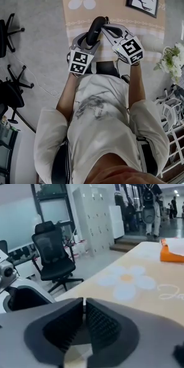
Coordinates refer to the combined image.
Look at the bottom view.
Estimate how far from the lens the surface at (x=123, y=285) is. I need it in centimeters. The camera is 28 centimetres from the surface at (x=123, y=285).
Estimate the distance from the camera to the surface at (x=151, y=301). I need it in centimeters. It's roughly 21 centimetres from the lens.
Estimate the camera's range to the surface at (x=60, y=285). I need it in centimeters. Approximately 166 centimetres.
Is distance camera to the surface at (x=68, y=201) smaller than 500 centimetres? Return a boolean. True
